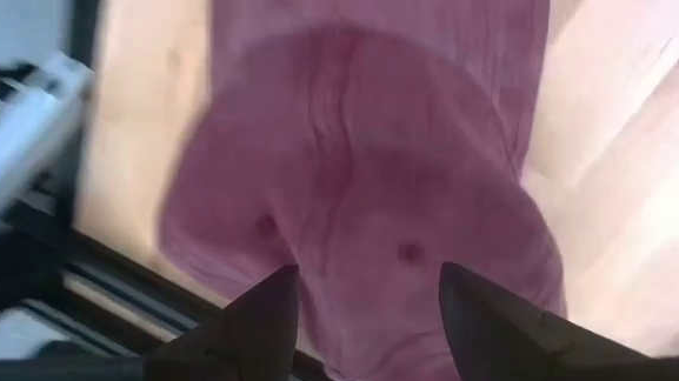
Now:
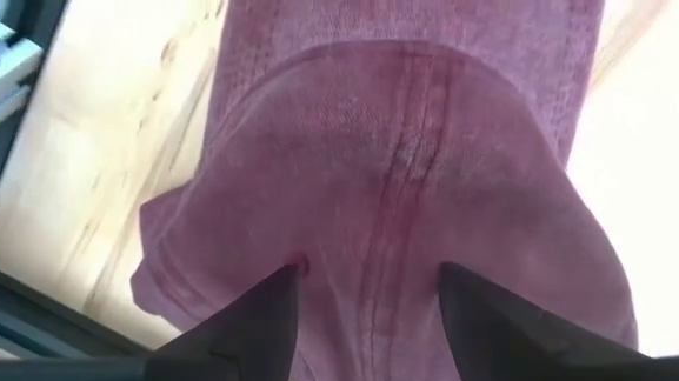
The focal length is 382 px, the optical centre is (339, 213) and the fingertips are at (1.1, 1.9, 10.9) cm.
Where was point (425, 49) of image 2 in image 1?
[332, 36]
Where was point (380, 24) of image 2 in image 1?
[299, 18]
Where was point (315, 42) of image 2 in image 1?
[259, 38]
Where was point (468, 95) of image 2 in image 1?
[365, 69]
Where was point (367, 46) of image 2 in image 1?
[289, 38]
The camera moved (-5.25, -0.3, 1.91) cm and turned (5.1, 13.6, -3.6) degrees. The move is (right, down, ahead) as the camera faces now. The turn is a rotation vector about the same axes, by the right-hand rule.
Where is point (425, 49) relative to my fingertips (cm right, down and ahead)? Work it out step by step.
In image 1: (332, 36)
Lens distortion: small
With the camera's turn undone = (332, 36) rotated by (-5.1, -13.6, 3.6) degrees = (251, 68)
Disparity in x = 251 - 425 = -174 px
Pixels from centre = 251 - 339 = -88 px
Depth = (focal length * move right - pixels from centre * move ahead) / disparity = (382 * (-5.25) - (-88) * 1.91) / (-174) = (-2005.5 - (-168.08)) / (-174) = -1837.42 / (-174) = 10.6 cm
Right of the camera = (x - centre x) * depth / focal length = (425 - 339) * 10.6 / 382 = 2.4 cm
Down from the camera = (y - centre y) * depth / focal length = (49 - 213) * 10.6 / 382 = -4.6 cm
From the fingertips = (right, down, depth) - fingertips = (2.4, -4.6, 10.6) - (1.1, 1.9, 10.9) = (1.3, -6.5, -0.3) cm
Would the fingertips close on that exact spot? no
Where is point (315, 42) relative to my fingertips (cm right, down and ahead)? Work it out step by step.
In image 1: (259, 38)
Lens distortion: small
With the camera's turn undone = (259, 38) rotated by (-5.1, -13.6, 3.6) degrees = (174, 58)
Disparity in x = 174 - 315 = -141 px
Pixels from centre = 174 - 339 = -165 px
Depth = (focal length * move right - pixels from centre * move ahead) / disparity = (382 * (-5.25) - (-165) * 1.91) / (-141) = (-2005.5 - (-315.15)) / (-141) = -1690.35 / (-141) = 12.0 cm
Right of the camera = (x - centre x) * depth / focal length = (315 - 339) * 12.0 / 382 = -0.8 cm
Down from the camera = (y - centre y) * depth / focal length = (42 - 213) * 12.0 / 382 = -5.4 cm
From the fingertips = (right, down, depth) - fingertips = (-0.8, -5.4, 12.0) - (1.1, 1.9, 10.9) = (-1.9, -7.3, 1.1) cm
Would the fingertips close on that exact spot? no
